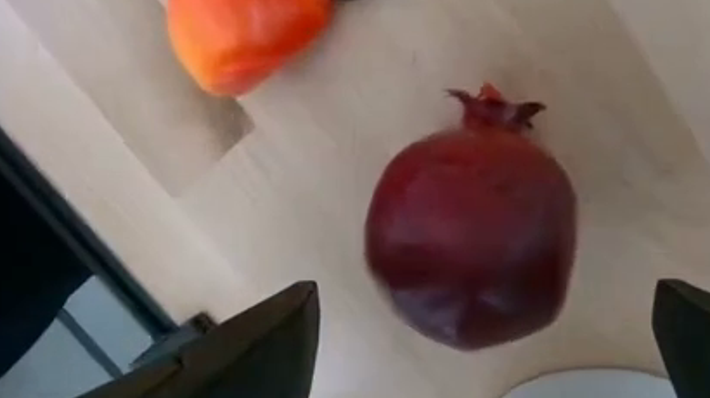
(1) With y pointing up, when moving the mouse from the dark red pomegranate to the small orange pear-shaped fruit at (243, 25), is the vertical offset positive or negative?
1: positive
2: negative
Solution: 1
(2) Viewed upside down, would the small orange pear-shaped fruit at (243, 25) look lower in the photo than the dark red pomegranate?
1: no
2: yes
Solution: 2
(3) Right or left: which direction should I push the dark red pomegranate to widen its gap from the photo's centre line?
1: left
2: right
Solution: 2
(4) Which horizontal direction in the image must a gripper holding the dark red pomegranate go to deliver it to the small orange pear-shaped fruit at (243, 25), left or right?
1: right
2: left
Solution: 2
